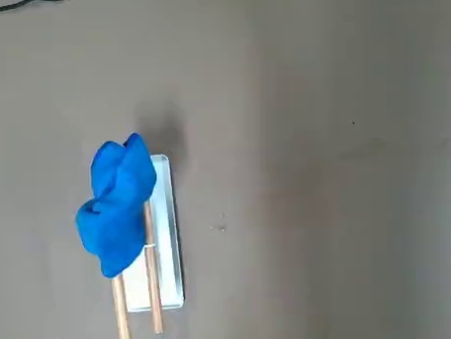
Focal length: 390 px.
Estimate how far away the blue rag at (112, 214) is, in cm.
46.9
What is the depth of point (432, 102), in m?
0.574
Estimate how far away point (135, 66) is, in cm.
57.6
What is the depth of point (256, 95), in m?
0.577
